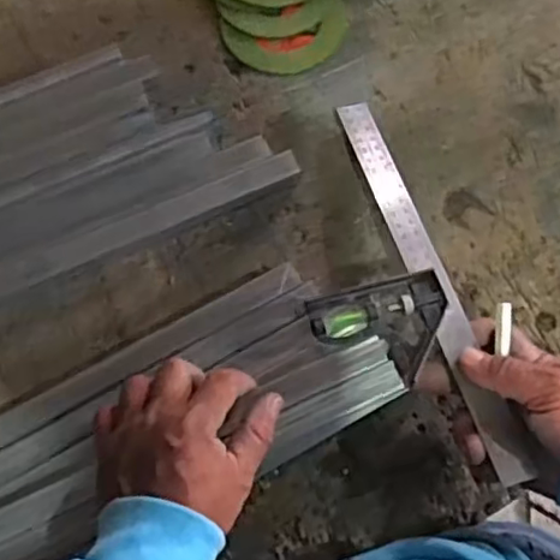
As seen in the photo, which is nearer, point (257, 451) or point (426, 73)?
point (257, 451)

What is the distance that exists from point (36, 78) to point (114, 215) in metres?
0.126

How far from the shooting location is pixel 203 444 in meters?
0.437

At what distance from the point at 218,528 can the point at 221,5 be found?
411 millimetres

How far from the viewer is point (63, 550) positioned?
48.1cm

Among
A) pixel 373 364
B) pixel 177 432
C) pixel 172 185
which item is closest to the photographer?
pixel 177 432

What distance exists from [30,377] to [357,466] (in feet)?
0.807

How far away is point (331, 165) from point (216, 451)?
244 millimetres

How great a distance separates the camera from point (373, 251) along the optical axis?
1.807 ft

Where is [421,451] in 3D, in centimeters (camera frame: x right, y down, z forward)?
(10.1, 12.2, 51.9)

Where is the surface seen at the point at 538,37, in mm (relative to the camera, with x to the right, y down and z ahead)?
(214, -200, 583)

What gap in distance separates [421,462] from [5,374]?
0.309 metres

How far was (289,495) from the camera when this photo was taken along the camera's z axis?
0.516 m

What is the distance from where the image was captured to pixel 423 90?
1.907ft

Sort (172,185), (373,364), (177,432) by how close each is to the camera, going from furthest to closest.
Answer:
(172,185) > (373,364) > (177,432)

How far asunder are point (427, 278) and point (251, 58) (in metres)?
0.240

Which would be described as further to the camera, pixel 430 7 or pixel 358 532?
pixel 430 7

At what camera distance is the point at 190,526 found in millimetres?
419

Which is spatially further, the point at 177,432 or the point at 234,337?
the point at 234,337

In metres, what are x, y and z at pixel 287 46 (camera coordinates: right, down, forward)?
(0.006, -0.193, 0.591)

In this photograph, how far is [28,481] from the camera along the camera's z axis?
0.502 m

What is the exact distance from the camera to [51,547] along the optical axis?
48.0 centimetres

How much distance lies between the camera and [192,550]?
0.417m
